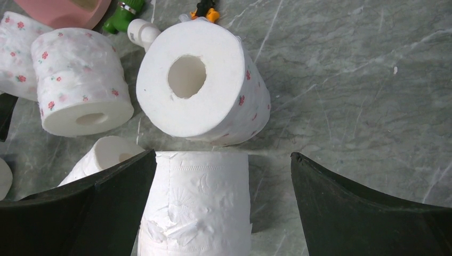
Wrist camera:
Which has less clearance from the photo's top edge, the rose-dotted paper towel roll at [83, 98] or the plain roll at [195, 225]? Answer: the rose-dotted paper towel roll
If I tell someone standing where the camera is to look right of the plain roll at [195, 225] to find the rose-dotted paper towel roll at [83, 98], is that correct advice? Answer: no
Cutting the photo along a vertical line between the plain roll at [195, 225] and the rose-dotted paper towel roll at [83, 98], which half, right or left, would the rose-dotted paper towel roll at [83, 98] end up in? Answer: left
